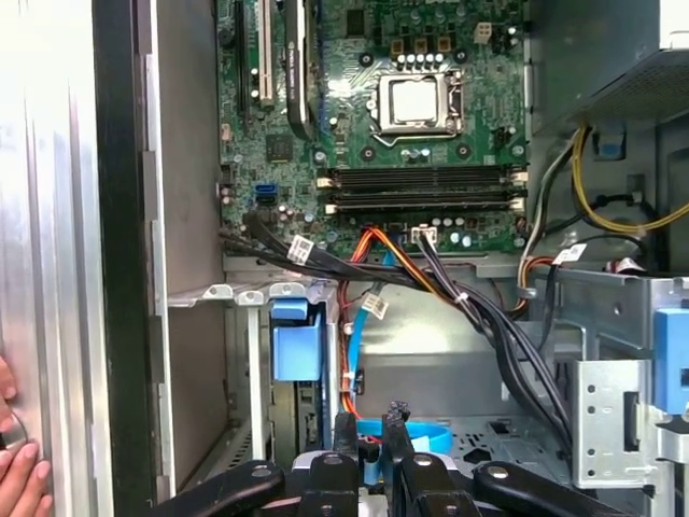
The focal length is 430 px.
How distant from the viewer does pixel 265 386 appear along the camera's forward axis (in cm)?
21.8

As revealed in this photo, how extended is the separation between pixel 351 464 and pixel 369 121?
28.5cm

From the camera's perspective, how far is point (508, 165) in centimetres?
32.5

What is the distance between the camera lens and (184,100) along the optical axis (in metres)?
0.277

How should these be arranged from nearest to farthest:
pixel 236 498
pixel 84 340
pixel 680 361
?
pixel 236 498 → pixel 680 361 → pixel 84 340

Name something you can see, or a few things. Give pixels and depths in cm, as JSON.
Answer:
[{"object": "disk", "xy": [296, 346], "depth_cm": 20.7}]

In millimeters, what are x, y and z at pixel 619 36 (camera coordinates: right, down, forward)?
(147, -122, 225)

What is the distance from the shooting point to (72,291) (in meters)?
0.374

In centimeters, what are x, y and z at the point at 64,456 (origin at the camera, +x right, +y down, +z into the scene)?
(-25.4, 17.4, 38.1)

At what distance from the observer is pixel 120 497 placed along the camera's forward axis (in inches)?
7.70

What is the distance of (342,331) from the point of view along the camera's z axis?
28.9cm

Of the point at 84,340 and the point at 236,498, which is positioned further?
the point at 84,340

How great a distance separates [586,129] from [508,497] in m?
0.310

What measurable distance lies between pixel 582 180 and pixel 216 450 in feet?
1.168

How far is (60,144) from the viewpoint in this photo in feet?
1.211

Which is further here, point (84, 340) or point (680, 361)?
point (84, 340)

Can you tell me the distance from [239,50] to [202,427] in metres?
0.286

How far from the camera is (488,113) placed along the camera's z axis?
338 mm
